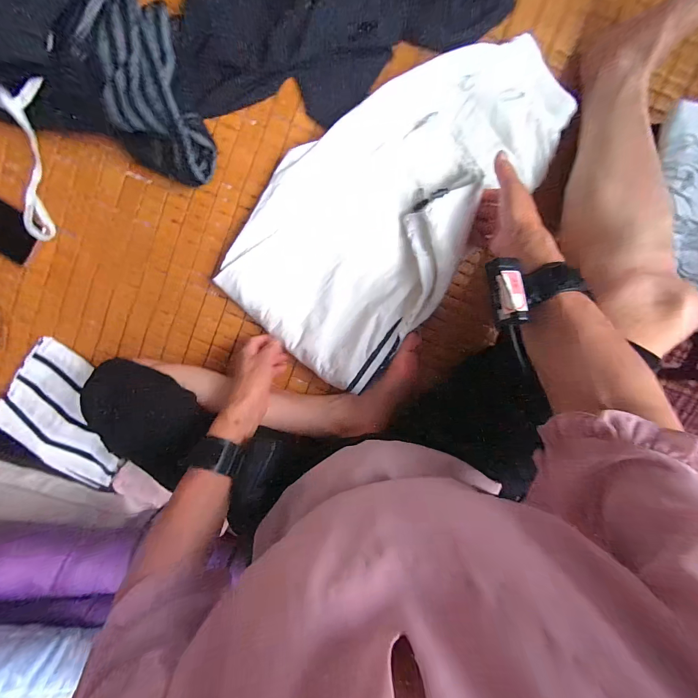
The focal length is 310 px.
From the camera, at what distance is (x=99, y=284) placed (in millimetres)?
494

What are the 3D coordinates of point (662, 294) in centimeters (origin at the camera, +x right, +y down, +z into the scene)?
(29.4, -5.1, 28.8)

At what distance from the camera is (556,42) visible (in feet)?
1.49

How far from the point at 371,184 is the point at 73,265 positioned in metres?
0.49

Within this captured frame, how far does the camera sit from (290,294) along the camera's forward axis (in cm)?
46.8

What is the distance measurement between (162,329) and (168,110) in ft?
1.00

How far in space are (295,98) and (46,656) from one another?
773mm

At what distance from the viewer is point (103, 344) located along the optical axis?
20.24 inches

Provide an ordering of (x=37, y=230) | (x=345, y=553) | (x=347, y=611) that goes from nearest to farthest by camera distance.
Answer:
(x=347, y=611)
(x=345, y=553)
(x=37, y=230)

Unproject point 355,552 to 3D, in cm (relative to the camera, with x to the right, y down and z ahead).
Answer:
(0.5, 14.2, 21.5)

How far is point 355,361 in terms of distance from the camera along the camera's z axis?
45.6cm

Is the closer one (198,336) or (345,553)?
(345,553)

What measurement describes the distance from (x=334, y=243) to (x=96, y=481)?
0.54 metres

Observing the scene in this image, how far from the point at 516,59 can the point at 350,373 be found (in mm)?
497

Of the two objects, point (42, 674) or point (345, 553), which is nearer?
point (345, 553)

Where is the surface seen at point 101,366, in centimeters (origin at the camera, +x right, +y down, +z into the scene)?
(-33.6, 2.4, 41.8)

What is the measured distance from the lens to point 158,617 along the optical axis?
0.24 meters

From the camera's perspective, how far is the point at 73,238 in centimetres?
48.8

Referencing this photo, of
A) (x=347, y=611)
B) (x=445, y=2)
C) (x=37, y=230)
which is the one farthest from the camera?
(x=37, y=230)

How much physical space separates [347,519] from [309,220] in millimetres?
393

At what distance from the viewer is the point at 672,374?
1.661ft

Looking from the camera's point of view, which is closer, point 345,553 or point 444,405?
point 345,553

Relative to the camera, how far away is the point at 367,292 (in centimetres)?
46.9
